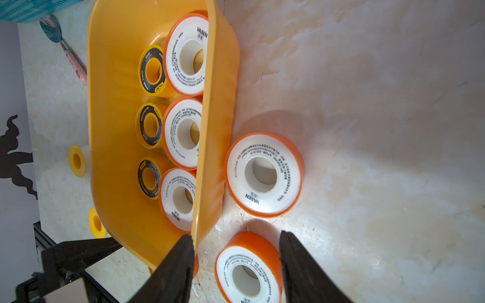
**Question:** In the camera view, is neither 'the gripper is right of the orange sealing tape roll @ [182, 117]' nor 'the orange sealing tape roll is left of the gripper' false?
**Answer:** yes

**Question:** Nudging the yellow tape spool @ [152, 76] so it sits further from the image's vertical centre line means moving it which way, right or left?
**Answer:** left

**Question:** Would the yellow tape spool survive a crop that discards everything to the left of the gripper?
**Answer:** no

